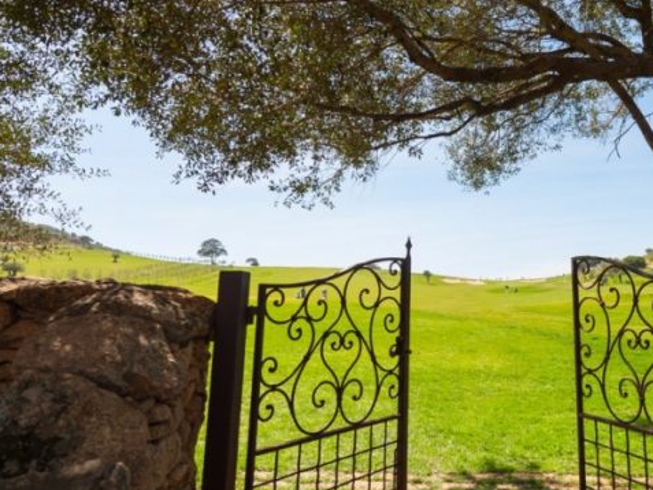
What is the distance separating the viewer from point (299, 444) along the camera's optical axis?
500 cm

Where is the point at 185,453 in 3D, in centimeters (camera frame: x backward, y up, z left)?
(-437, -141, 86)

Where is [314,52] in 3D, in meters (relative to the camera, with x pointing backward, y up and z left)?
(-6.12, 2.06, 0.05)

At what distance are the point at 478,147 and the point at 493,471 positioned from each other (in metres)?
4.85

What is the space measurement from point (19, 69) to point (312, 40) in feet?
12.7

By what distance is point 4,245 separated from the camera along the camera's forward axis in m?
9.29

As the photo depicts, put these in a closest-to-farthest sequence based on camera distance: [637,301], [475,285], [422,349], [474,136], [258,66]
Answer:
[637,301] → [258,66] → [474,136] → [422,349] → [475,285]

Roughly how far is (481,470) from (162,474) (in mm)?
5462

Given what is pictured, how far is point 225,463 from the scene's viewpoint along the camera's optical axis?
4.54 m

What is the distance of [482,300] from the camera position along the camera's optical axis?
1107 inches

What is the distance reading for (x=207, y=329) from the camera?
15.0ft

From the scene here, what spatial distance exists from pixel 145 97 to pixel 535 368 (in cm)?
1146

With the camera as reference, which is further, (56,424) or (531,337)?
(531,337)

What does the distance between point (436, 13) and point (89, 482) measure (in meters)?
6.03

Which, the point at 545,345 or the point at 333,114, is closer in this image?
the point at 333,114

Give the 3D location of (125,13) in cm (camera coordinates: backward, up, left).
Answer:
(-620, 234, 187)

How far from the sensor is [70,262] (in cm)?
1223

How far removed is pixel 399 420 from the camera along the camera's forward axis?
5674 millimetres

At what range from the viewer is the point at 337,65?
6174 millimetres

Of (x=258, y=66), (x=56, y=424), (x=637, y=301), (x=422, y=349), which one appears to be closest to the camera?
(x=56, y=424)

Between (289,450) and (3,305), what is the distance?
5829mm

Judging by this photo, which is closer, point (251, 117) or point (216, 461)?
point (216, 461)

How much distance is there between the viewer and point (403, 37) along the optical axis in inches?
207
